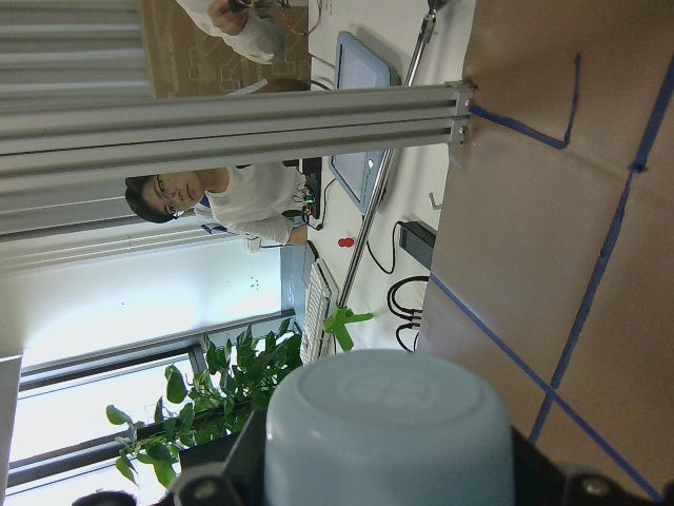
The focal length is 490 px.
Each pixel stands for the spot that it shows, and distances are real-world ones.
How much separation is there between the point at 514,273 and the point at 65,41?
3.082 meters

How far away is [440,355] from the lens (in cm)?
72.2

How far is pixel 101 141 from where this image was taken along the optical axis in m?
0.414

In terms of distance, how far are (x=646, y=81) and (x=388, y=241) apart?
610 millimetres

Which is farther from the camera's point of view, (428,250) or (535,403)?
(428,250)

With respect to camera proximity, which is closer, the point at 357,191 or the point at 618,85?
the point at 618,85

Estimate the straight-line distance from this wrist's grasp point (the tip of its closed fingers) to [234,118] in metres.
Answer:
0.364

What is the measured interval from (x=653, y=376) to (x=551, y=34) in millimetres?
317

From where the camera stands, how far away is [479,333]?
0.628 meters

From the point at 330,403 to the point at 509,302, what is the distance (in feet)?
1.632

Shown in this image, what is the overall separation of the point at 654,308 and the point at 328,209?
2.901 ft

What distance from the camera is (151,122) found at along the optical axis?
0.427 meters

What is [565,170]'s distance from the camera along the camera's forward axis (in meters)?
0.463

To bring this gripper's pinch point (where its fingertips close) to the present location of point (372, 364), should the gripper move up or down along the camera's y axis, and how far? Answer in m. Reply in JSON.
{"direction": "up", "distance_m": 0.028}

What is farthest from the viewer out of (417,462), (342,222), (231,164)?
(342,222)

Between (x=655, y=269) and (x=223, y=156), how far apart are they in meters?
0.388

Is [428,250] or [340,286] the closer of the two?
[428,250]

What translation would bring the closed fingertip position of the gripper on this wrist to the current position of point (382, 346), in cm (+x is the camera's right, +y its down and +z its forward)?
(8.3, 14.6, 91.0)

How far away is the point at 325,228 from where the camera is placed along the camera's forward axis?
1255mm

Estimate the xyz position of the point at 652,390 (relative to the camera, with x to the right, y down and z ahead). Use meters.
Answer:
(0.269, 0.118, 0.418)

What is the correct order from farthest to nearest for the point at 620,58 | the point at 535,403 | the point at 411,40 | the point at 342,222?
the point at 342,222 > the point at 411,40 > the point at 535,403 > the point at 620,58

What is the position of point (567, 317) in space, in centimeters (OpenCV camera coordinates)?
(22.9, 6.5, 49.2)

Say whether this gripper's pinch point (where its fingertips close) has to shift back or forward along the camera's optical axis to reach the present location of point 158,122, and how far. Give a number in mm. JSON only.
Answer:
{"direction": "forward", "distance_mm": 270}

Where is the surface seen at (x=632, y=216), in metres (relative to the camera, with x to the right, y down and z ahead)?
(0.245, -0.030, 0.408)

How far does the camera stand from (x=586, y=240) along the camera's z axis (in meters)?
0.454

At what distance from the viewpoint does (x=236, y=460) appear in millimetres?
121

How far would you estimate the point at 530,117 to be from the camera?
19.23 inches
